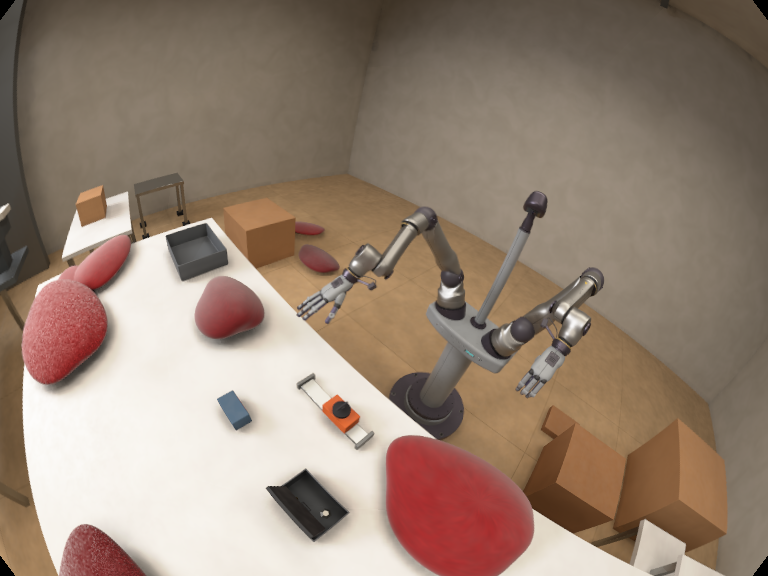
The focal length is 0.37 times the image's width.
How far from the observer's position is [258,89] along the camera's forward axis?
329.1 cm

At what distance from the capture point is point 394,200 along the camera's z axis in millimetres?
4915

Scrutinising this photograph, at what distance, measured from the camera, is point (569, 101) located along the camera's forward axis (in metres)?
2.597

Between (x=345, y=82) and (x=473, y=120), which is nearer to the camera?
(x=473, y=120)

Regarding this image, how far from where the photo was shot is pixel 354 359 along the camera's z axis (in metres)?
2.030

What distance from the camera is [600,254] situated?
310.3 cm

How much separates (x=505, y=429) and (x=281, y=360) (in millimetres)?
1680

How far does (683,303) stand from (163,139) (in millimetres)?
7565

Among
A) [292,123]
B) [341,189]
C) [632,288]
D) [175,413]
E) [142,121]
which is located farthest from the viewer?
[341,189]

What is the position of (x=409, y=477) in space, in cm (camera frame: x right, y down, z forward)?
(6.4, 47.4, 59.4)

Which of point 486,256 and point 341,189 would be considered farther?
point 341,189

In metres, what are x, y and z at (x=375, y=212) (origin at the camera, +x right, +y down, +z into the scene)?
(-0.132, -1.176, 4.285)

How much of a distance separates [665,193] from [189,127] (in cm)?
647.2

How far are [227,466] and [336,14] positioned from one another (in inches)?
229.04

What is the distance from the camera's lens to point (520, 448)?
1619 mm

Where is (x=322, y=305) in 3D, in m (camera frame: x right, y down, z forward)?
(-0.204, 0.058, 0.921)

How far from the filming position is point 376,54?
4.131 metres

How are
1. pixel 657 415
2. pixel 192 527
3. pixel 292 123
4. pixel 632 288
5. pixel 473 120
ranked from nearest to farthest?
pixel 192 527 < pixel 657 415 < pixel 632 288 < pixel 473 120 < pixel 292 123

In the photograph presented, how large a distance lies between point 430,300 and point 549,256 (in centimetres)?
224.9

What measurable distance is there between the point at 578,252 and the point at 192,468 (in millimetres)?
4430

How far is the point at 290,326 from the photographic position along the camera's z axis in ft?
3.404

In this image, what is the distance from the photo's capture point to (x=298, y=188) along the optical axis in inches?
180.19
